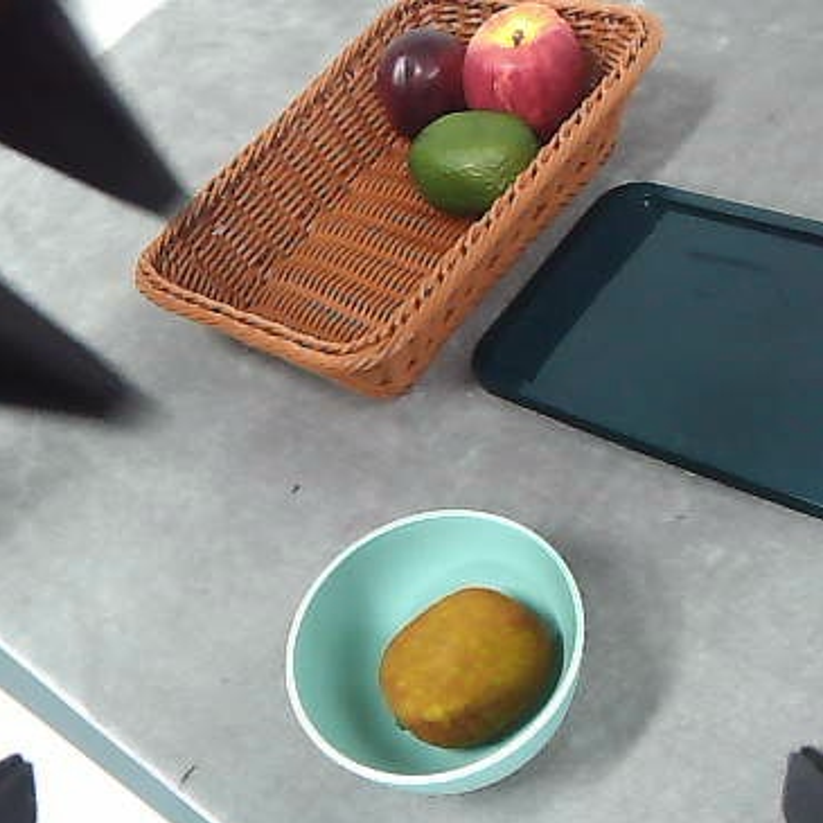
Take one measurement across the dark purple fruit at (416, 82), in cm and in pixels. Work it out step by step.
True size ≈ 5.2 cm
Edge pixels: (377, 82), (461, 82)
Size in the image = 461 - 377 = 84 px
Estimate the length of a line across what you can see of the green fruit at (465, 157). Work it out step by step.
True size ≈ 6.2 cm
Edge pixels: (427, 200), (506, 113)
Size in the image = √((506 - 427)² + (200 - 113)²) = 118 px
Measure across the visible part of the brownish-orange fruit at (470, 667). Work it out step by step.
True size ≈ 6.9 cm
Edge pixels: (399, 722), (538, 617)
Size in the image = √((538 - 399)² + (722 - 617)²) = 174 px
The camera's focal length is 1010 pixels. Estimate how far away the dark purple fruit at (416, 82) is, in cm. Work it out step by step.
Distance from the camera = focal length · true size / size in the image = 1010 · 5.2 / 84 = 62.5 cm
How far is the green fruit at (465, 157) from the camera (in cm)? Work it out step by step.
Distance from the camera = focal length · true size / size in the image = 1010 · 6.2 / 118 = 53.1 cm
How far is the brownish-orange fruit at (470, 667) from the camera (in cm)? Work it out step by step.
Distance from the camera = focal length · true size / size in the image = 1010 · 6.9 / 174 = 40.1 cm
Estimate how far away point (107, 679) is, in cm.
49.6
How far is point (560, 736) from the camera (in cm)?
41.7
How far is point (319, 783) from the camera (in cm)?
43.5
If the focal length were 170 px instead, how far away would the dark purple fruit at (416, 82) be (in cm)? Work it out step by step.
Distance from the camera = focal length · true size / size in the image = 170 · 5.2 / 84 = 10.5 cm
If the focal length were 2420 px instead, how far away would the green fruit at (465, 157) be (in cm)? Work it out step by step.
Distance from the camera = focal length · true size / size in the image = 2420 · 6.2 / 118 = 127.2 cm
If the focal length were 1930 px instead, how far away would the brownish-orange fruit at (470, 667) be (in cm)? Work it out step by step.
Distance from the camera = focal length · true size / size in the image = 1930 · 6.9 / 174 = 76.5 cm
